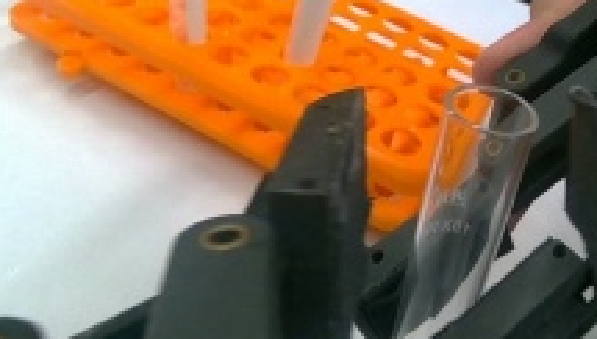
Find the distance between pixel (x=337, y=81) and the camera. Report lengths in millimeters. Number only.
284
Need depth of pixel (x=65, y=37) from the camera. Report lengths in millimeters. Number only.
326
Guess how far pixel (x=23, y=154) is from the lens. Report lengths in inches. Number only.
12
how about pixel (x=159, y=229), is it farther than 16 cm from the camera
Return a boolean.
True
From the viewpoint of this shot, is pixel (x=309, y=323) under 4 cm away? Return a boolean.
False
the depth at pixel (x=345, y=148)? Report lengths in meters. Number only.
0.09
